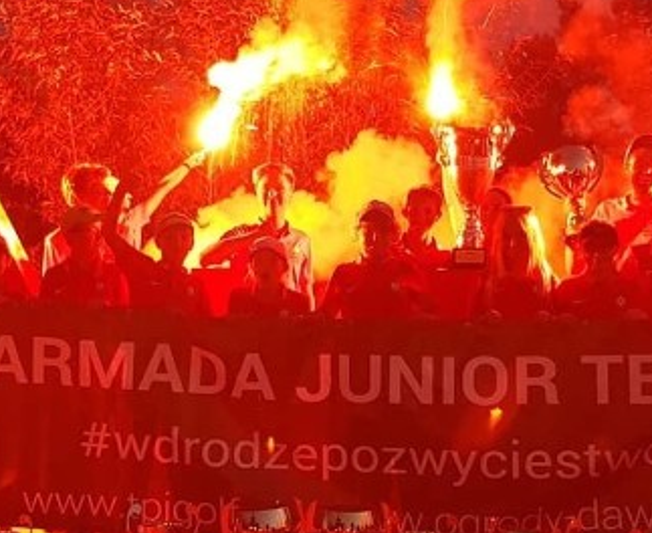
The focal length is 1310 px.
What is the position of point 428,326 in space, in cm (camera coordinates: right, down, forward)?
(52, 30, 668)

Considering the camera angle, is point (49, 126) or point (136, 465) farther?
point (49, 126)

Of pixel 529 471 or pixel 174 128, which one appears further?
pixel 174 128

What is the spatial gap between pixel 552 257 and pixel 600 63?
10.5 meters

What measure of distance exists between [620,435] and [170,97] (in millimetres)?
12424

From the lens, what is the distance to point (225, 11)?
17.6m

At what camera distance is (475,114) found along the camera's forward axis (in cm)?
1830

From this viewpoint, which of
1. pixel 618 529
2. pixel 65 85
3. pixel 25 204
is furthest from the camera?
pixel 25 204

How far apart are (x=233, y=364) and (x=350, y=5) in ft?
38.2

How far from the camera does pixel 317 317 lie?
22.2ft

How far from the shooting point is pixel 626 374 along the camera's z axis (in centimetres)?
661

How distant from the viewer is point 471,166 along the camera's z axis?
841 centimetres

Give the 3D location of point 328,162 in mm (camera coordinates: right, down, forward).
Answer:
(23, -1360, 17199)

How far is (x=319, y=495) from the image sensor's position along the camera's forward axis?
670cm

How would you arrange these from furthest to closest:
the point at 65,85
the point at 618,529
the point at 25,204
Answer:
the point at 25,204 > the point at 65,85 > the point at 618,529

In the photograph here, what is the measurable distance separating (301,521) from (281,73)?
186 inches

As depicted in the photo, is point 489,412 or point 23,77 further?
point 23,77

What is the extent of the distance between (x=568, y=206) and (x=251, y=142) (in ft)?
29.6

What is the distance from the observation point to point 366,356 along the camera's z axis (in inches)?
264

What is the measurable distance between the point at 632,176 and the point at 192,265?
366cm

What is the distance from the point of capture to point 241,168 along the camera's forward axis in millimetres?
18422

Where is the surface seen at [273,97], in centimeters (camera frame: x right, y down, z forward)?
(-69, -221, 1718)

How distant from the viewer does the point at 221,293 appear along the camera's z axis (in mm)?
9248
